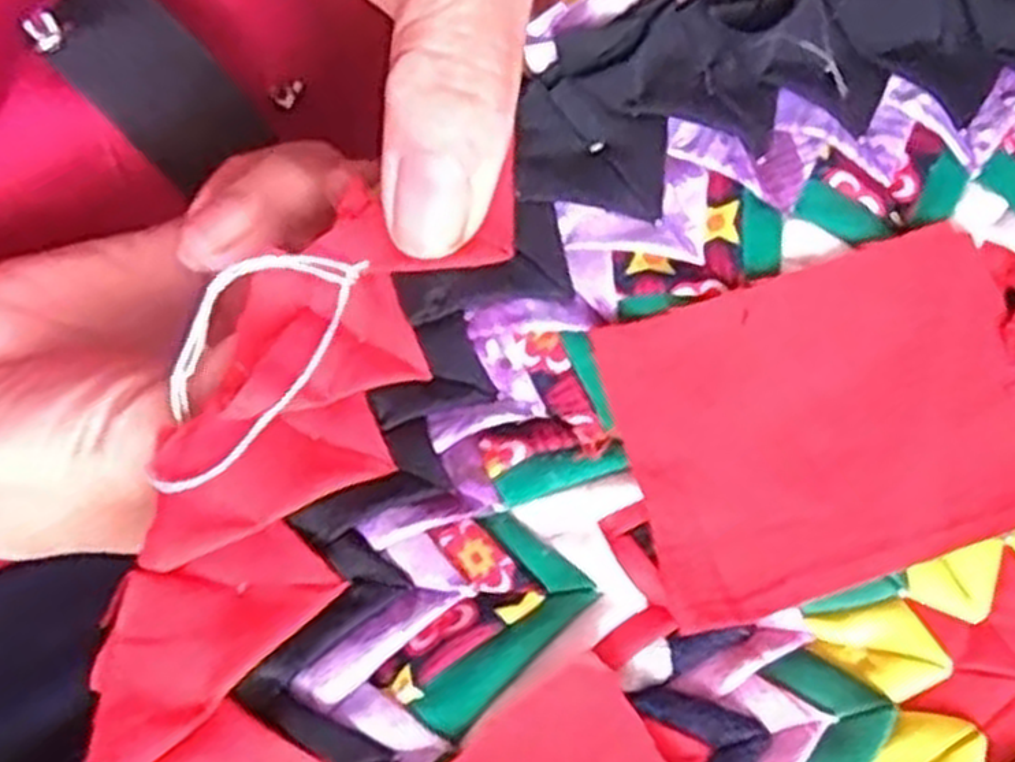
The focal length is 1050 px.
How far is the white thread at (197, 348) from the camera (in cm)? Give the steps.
Edge pixels: (295, 253), (185, 492)
Actual size: about 4.7 cm
Size in the image = sqrt((295 - 185)^2 + (492 - 253)^2) = 263 px
Depth = focal length * actual size / size in the image = 1050 * 4.7 / 263 = 18.8 cm
